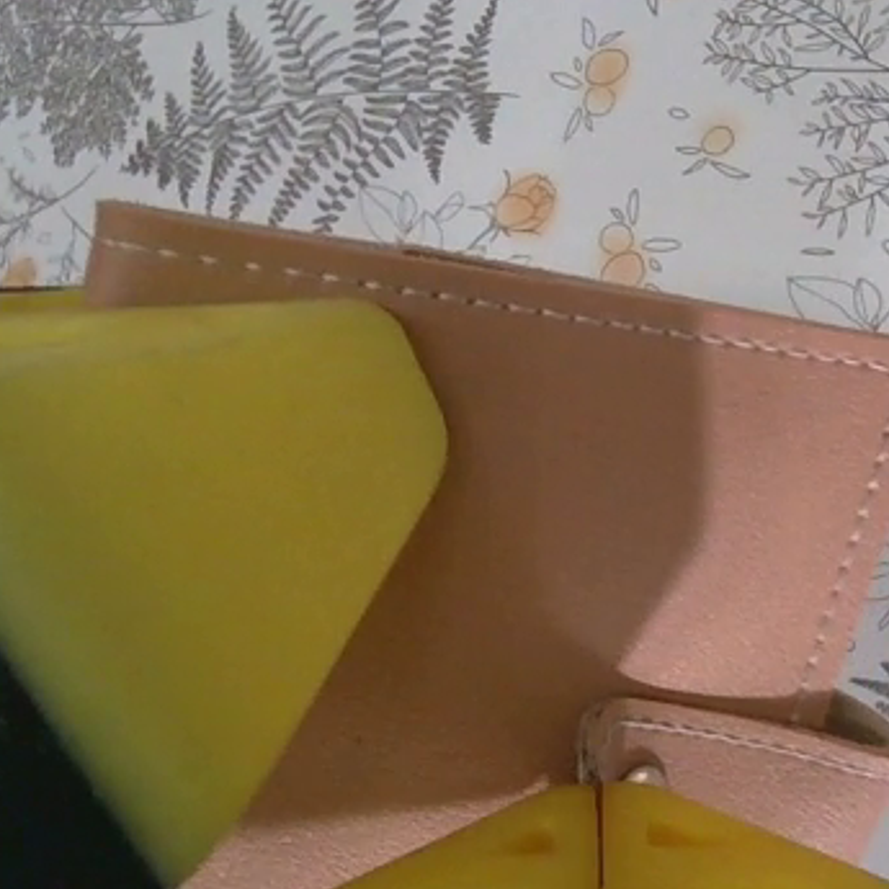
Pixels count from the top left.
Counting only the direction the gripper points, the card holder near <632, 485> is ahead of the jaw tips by 0.013 metres.
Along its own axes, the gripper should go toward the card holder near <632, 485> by 0.003 metres to the right and 0.030 metres up.
